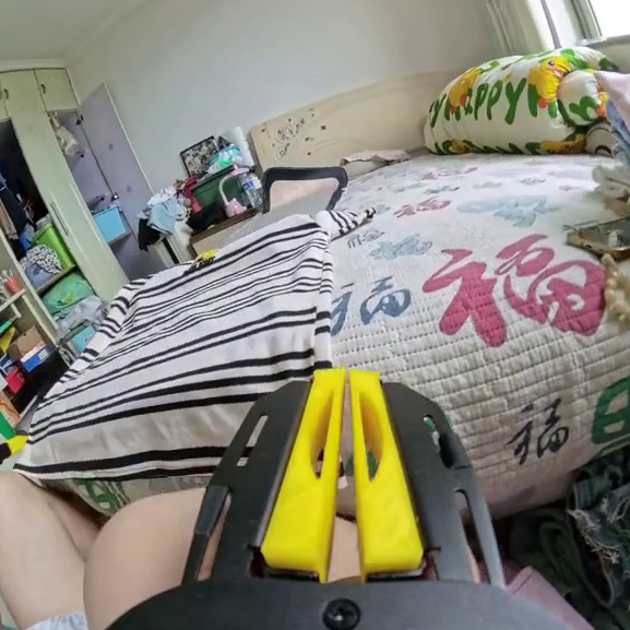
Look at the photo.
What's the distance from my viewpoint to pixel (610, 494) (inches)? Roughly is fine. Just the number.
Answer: 7
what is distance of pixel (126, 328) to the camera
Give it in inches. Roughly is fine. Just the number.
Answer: 25
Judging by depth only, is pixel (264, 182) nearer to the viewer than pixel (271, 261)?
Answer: no
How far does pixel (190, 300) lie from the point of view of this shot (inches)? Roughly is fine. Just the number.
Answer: 22
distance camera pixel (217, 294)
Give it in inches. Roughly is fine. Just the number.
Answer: 20
